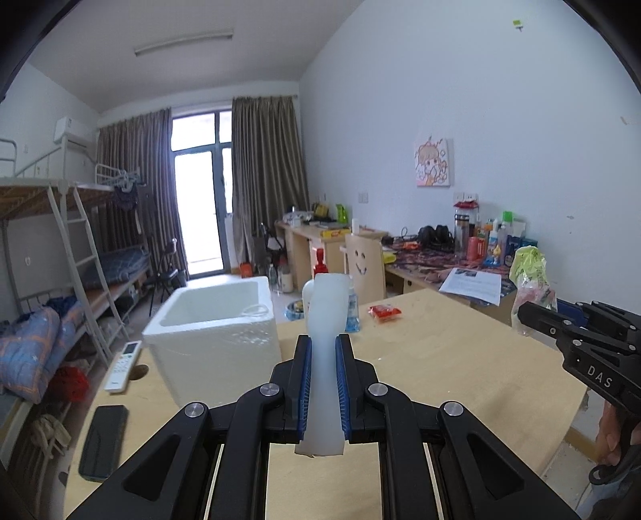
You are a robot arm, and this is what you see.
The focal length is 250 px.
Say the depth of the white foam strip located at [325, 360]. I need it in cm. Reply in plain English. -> The z-distance from the camera to the white foam strip located at [325, 360] is 11.8 centimetres.
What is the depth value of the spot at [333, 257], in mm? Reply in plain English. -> The spot at [333, 257] lies at roughly 1780 millimetres from the camera.
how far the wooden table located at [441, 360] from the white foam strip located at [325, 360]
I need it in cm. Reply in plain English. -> A straight line from the wooden table located at [441, 360] to the white foam strip located at [325, 360] would be 38.0 centimetres long.
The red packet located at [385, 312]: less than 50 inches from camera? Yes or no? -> Yes
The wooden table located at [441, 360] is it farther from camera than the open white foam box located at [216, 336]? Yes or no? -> Yes
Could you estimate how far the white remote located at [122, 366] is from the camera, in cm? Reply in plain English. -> The white remote located at [122, 366] has a depth from the camera of 36.4 centimetres.
